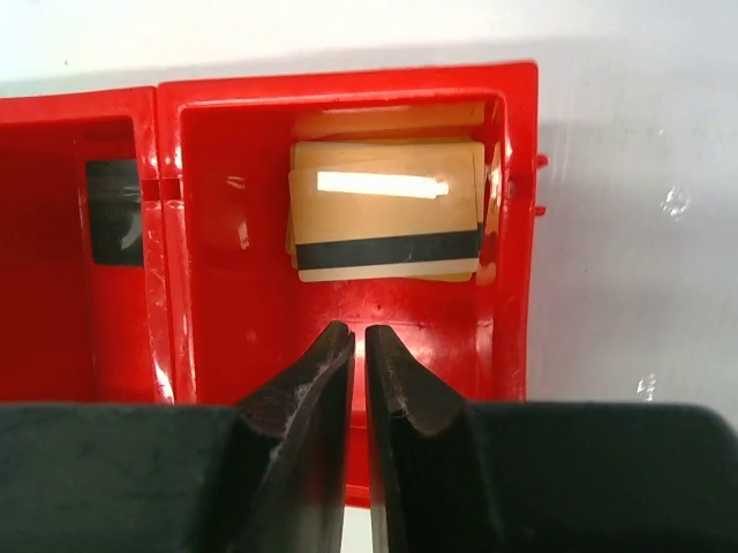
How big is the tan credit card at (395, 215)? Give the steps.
Physical size ≈ 8.5 cm
Opposite edges: (292, 222), (475, 210)
Size in pixels = √((475 − 292)² + (222 − 210)²) = 183 px
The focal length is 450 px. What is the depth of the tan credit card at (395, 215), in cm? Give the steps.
Depth = focal length × physical size ÷ size in pixels = 450 × 8.5 ÷ 183 = 20.9 cm
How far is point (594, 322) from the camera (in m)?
0.205
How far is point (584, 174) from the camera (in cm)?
19.7
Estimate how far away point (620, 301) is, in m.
0.201
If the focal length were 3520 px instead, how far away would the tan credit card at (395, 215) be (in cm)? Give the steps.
Depth = focal length × physical size ÷ size in pixels = 3520 × 8.5 ÷ 183 = 163.5 cm
